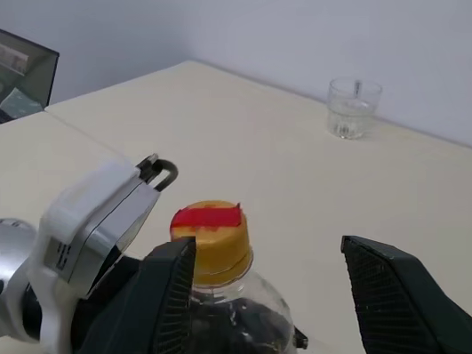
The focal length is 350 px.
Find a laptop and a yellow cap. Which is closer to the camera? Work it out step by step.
Laptop: at (21, 73), depth ≈ 87.3 cm
Yellow cap: at (215, 222), depth ≈ 12.1 cm
Depths: 12.1 < 87.3
Closer to the camera: yellow cap
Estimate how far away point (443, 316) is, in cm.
6.3
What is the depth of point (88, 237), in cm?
12.3
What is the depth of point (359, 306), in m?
0.091
